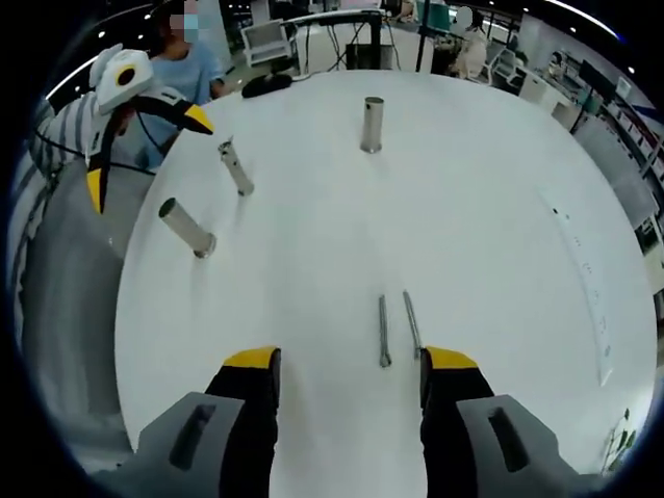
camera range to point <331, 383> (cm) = 13.0
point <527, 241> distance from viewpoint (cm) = 16.6
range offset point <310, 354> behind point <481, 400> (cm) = 9.1
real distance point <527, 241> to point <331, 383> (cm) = 23.3
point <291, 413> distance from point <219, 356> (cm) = 7.1
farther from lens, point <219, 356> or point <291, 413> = point <219, 356>
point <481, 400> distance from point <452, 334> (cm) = 9.5
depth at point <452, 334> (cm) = 13.7
